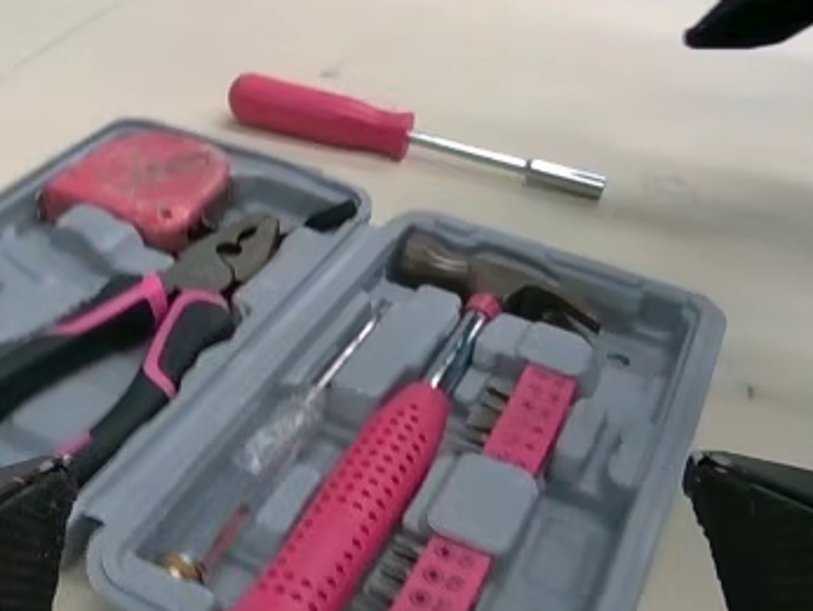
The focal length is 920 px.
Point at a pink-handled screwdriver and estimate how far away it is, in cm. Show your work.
Pixel: (264, 102)
Opposite edges: (229, 94), (603, 187)
Size in the image = sqrt((603 - 229)^2 + (187 - 94)^2) = 385 px
Real size ≈ 17.0 cm
Distance from the camera = focal length * real size / size in the image = 920 * 17.0 / 385 = 40.6 cm
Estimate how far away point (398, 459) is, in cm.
23.6
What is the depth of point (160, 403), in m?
0.253
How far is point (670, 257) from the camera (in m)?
0.339
